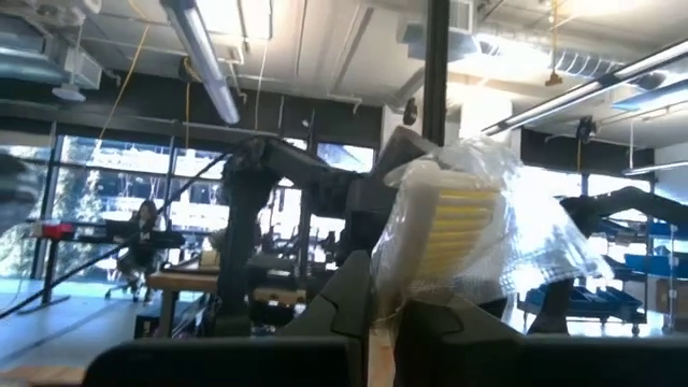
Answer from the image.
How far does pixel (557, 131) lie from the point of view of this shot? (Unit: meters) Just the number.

5.0

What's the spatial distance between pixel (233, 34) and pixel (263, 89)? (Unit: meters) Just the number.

1.2

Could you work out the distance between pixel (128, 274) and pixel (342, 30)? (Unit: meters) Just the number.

3.5

